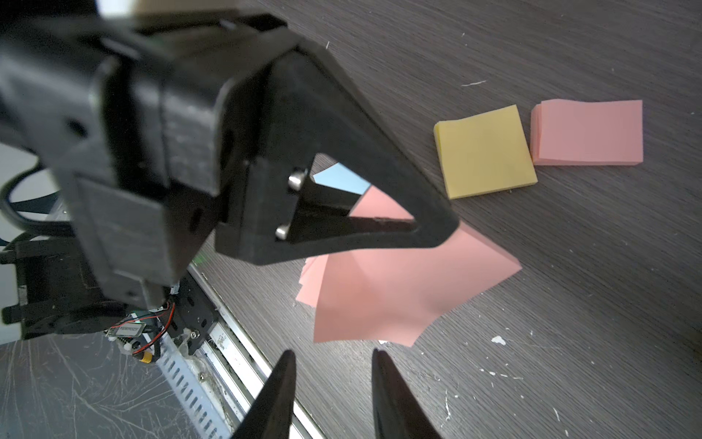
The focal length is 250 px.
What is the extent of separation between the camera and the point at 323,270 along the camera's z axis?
120 mm

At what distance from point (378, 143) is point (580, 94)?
0.28 m

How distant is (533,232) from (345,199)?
0.21 m

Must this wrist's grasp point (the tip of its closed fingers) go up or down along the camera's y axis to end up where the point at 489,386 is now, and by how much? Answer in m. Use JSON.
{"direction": "down", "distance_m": 0.088}

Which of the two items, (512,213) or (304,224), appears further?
(512,213)

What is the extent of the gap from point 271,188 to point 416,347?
0.24 meters

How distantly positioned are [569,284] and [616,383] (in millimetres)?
75

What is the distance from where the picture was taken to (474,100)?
10.08 inches

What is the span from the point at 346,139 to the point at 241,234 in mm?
47

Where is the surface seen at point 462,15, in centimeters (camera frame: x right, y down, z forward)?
(13.7, -21.2, 27.1)

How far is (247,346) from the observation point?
0.30m

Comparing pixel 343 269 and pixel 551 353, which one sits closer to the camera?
pixel 343 269

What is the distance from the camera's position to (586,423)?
0.654ft

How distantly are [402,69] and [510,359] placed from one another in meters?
0.30

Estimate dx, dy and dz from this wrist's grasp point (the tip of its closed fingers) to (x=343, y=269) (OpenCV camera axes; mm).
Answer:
(2, -30, 22)

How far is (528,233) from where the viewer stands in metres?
0.23

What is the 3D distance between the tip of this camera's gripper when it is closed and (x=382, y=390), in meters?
0.02

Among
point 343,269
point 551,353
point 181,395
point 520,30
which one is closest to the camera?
point 343,269

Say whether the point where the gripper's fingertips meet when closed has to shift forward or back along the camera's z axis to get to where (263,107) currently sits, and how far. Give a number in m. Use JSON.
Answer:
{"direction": "back", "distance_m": 0.036}

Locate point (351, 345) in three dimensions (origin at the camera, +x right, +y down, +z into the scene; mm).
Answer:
(14, 124, 266)

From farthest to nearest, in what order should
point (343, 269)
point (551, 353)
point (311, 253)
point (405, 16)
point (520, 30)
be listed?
point (405, 16) > point (520, 30) > point (551, 353) > point (343, 269) > point (311, 253)

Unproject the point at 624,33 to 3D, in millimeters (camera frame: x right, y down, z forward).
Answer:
(260, -159, 223)

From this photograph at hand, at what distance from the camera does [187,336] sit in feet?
1.04

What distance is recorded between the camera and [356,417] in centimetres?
25.5

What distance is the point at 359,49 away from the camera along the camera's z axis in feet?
1.00

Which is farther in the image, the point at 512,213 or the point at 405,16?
the point at 405,16

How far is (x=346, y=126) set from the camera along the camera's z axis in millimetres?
64
